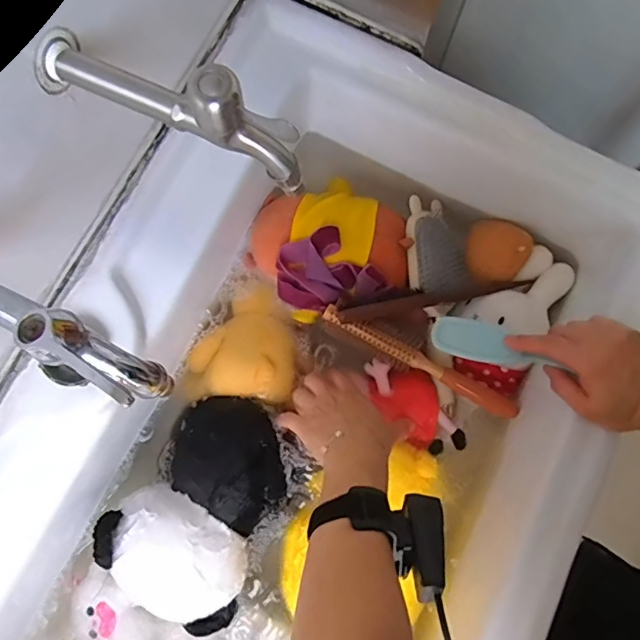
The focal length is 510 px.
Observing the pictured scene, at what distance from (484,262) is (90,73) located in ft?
1.398

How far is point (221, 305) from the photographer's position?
570 mm

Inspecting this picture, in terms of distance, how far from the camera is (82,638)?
19.57 inches

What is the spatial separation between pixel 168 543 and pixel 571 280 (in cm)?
50.1

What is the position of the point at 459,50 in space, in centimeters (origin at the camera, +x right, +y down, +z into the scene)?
(21.3, -41.1, 78.2)

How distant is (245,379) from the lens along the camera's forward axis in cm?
55.3

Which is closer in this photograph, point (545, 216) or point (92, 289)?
point (92, 289)

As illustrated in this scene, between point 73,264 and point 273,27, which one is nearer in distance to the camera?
point 73,264

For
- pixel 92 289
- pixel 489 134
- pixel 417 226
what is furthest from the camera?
pixel 417 226

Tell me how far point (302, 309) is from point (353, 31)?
29.0 centimetres

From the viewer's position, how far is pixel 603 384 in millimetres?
433

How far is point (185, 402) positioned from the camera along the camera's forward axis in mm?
559

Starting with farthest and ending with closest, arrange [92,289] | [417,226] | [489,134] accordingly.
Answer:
[417,226]
[489,134]
[92,289]

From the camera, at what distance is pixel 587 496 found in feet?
1.466

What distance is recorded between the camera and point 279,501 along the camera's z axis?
1.708ft

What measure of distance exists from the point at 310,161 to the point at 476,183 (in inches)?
8.17

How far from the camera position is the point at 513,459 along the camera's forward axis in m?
0.469

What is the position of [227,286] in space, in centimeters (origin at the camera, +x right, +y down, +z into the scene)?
(-10.4, -3.8, 57.3)

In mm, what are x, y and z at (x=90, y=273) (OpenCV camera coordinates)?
(-200, -41, 447)

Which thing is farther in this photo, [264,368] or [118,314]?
[264,368]

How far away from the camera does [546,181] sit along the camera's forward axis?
523 millimetres

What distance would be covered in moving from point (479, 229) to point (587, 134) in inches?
14.98

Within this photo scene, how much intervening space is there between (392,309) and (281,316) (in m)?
0.127
